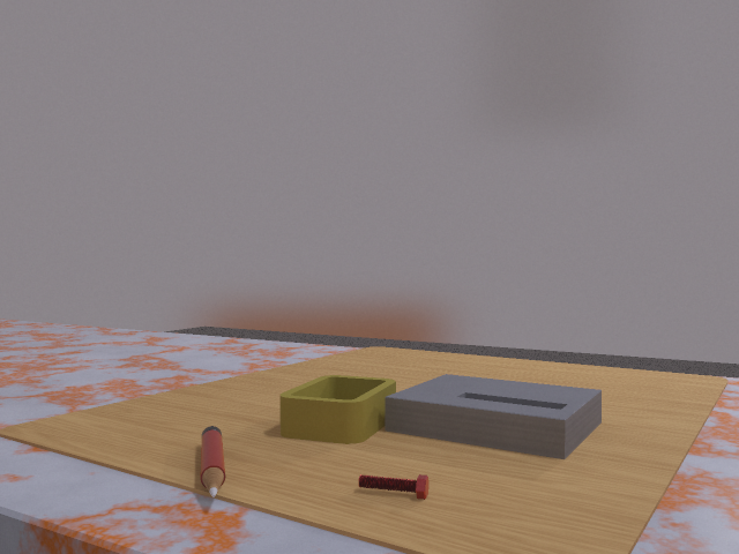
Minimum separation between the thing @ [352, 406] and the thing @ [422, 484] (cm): 7 cm
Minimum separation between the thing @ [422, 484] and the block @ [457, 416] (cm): 8 cm
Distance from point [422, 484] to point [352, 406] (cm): 10 cm
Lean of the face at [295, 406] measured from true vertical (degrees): 0°
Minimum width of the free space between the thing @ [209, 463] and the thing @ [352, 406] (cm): 4 cm
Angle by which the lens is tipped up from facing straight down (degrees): 88°
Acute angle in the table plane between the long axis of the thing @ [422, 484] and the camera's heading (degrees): 74°
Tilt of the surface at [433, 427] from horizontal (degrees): 90°
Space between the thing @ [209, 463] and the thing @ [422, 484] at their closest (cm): 6 cm
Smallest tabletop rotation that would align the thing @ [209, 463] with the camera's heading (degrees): 14°
